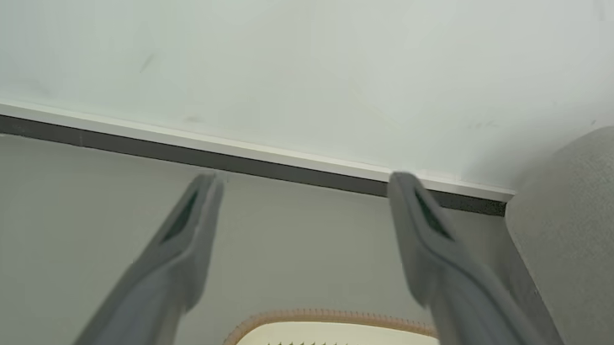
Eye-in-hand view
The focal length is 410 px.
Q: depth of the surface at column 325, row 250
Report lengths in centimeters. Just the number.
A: 70.5
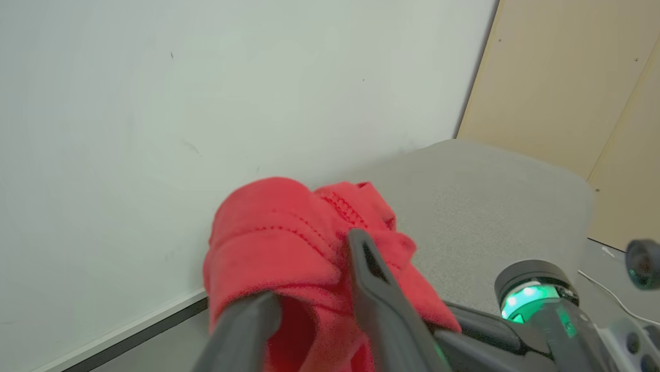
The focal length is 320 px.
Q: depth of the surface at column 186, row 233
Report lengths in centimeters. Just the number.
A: 65.8
